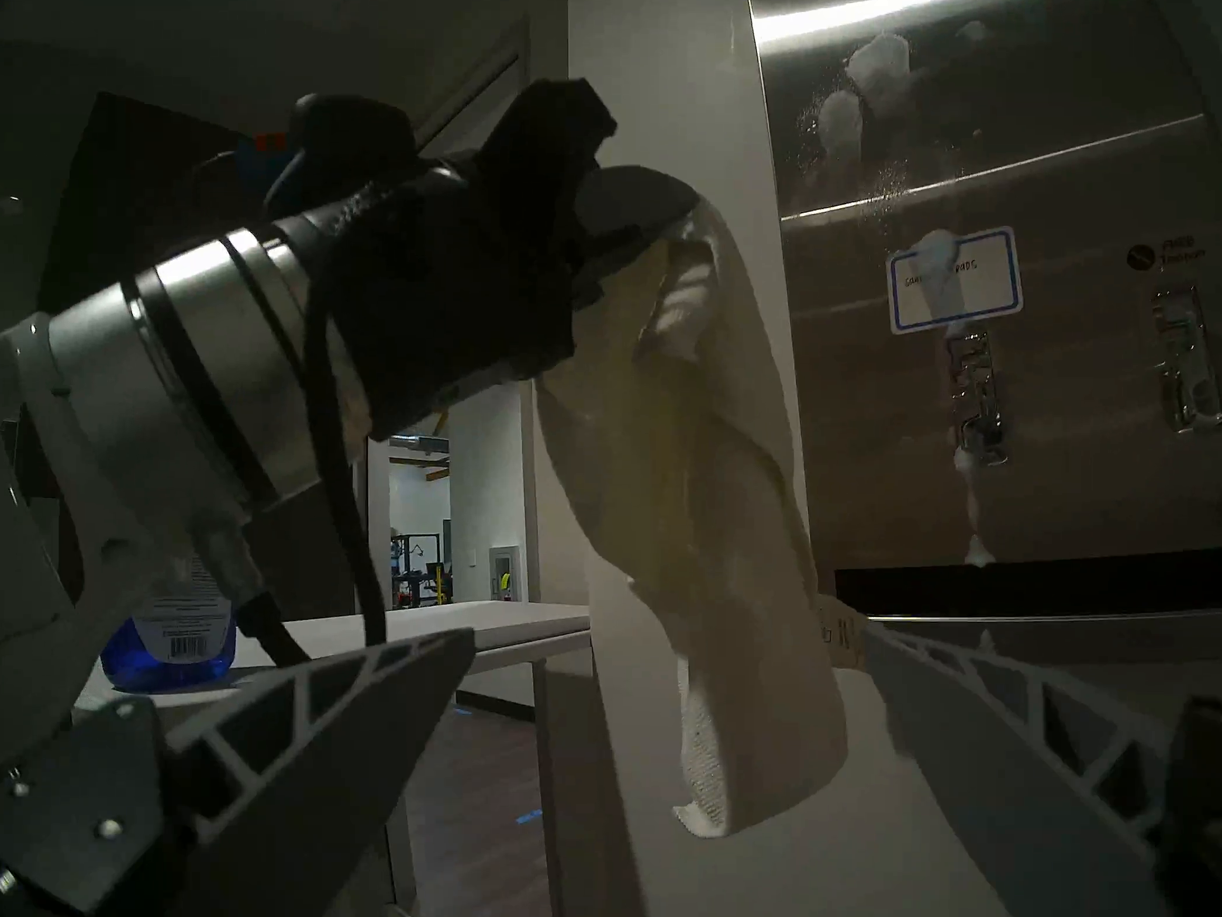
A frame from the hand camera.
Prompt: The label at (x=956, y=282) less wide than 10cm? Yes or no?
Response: Yes

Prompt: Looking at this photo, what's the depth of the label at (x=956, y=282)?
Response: 14.1in

